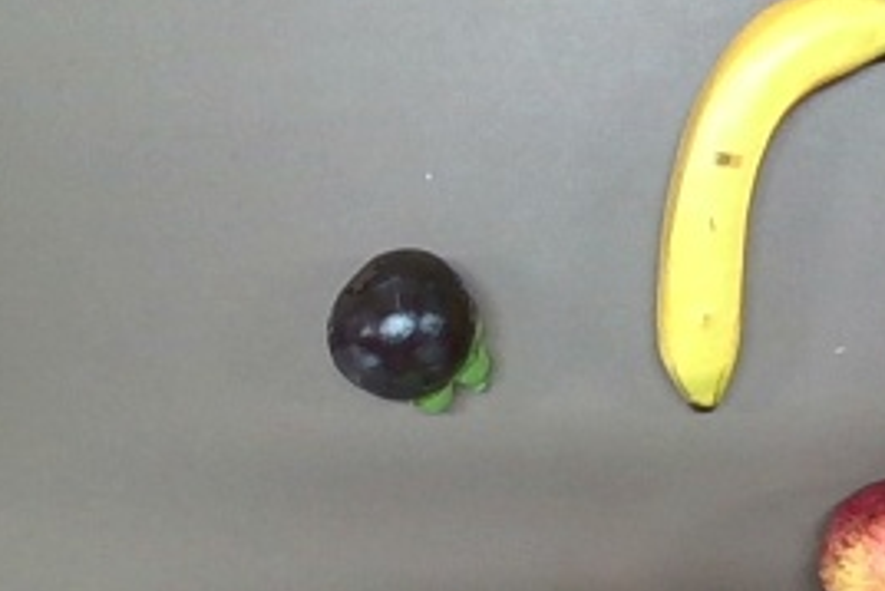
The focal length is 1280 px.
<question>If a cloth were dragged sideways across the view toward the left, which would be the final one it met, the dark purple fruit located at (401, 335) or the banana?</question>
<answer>the dark purple fruit</answer>
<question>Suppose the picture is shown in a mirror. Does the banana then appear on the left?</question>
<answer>yes</answer>
